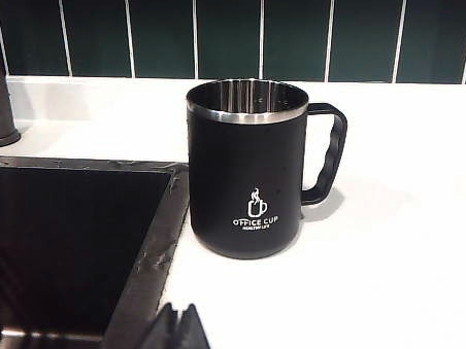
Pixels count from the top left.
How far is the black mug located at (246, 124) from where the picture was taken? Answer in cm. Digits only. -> 28.7
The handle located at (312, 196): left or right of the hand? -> right
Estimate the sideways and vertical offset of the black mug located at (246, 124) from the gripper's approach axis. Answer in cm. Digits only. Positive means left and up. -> (-1.6, -6.0)
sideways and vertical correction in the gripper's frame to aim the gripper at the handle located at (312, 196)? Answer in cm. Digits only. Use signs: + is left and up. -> (-6.9, -14.1)
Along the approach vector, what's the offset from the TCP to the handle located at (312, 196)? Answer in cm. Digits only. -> 22.2
